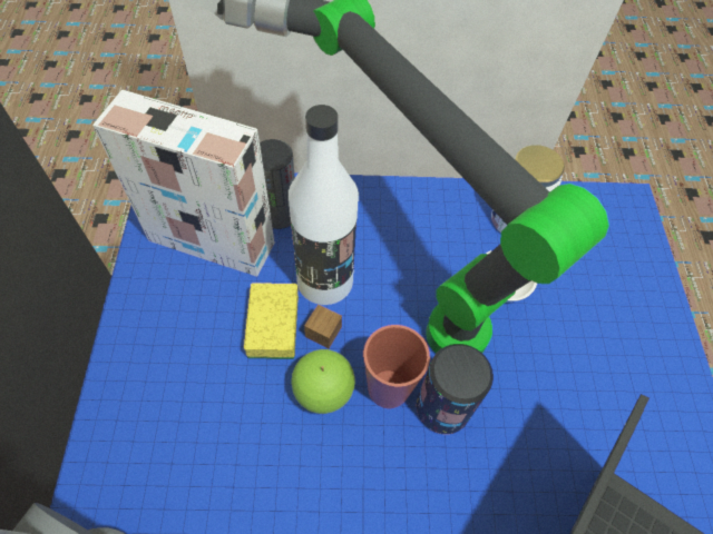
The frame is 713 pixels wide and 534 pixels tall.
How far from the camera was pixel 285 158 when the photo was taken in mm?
722

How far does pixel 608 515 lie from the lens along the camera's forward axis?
0.63 metres

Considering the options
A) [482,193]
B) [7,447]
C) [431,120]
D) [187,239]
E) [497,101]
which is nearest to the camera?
[482,193]

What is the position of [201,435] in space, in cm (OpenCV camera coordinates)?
(-18.1, 19.6, 67.3)

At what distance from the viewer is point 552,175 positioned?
0.73m

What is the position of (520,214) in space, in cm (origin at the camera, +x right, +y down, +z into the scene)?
(14.0, -4.5, 49.5)

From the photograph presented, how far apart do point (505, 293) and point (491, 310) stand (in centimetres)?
5.8

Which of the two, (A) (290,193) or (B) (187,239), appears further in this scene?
(B) (187,239)

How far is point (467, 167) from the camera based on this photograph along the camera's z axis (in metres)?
0.55

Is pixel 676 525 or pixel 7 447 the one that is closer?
pixel 676 525

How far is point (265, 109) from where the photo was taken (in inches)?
49.22

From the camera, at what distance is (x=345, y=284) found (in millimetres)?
746

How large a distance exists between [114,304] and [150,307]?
4.9cm

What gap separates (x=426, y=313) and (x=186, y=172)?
35.0cm

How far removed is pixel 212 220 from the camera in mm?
702

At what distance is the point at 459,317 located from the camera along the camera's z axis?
25.29 inches

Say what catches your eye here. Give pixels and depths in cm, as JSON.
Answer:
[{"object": "box", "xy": [191, 179], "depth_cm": 64.2}, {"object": "bottle", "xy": [323, 214], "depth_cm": 60.3}, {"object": "sponge", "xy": [272, 322], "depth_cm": 71.6}, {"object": "can", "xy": [453, 388], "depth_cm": 58.6}]

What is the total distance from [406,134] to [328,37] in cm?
56.7
